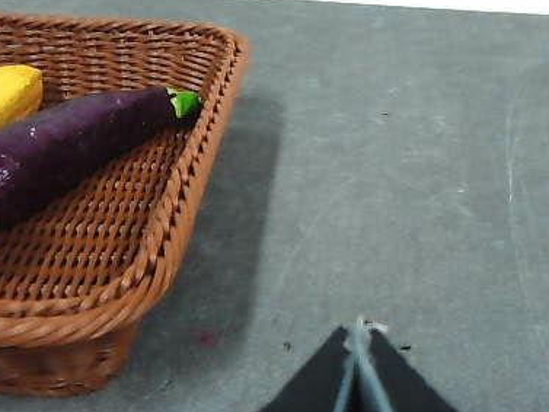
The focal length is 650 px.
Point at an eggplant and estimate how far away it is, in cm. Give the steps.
Pixel: (40, 156)
Opposite edges: (61, 103), (98, 166)
Size in pixels = √((98 − 61)² + (166 − 103)²) = 73 px
True size ≈ 3.6 cm
Distance from the camera = focal length × true size / size in pixels = 650 × 3.6 / 73 = 32.1 cm
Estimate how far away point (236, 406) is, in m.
0.26
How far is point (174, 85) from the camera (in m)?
0.43
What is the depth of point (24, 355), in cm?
22.9
